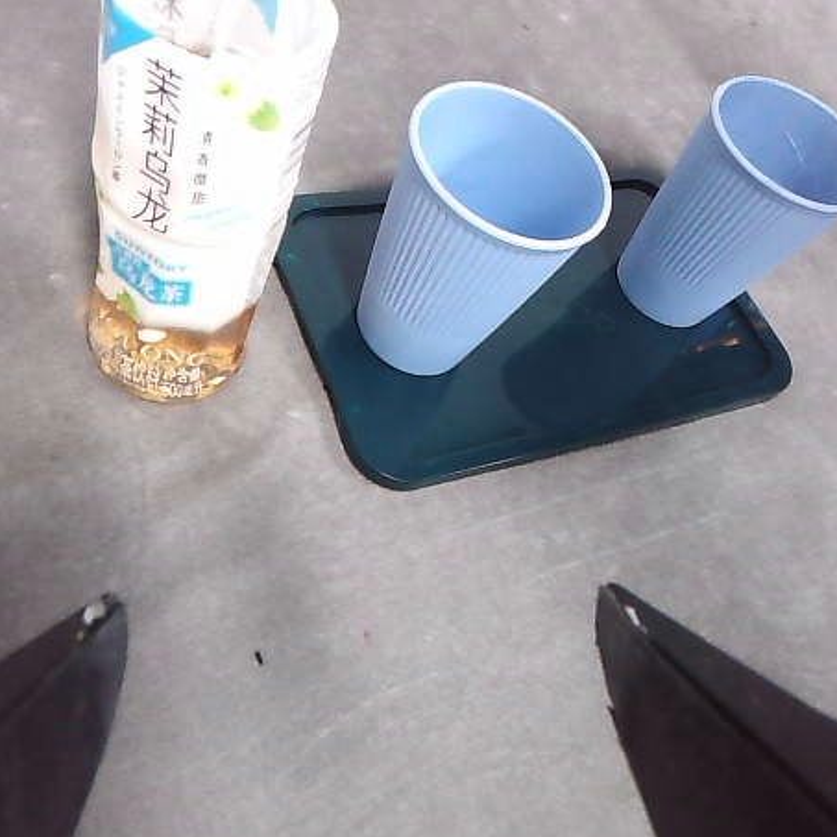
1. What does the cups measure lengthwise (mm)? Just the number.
118
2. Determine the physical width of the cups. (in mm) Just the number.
74
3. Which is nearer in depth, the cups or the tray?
cups
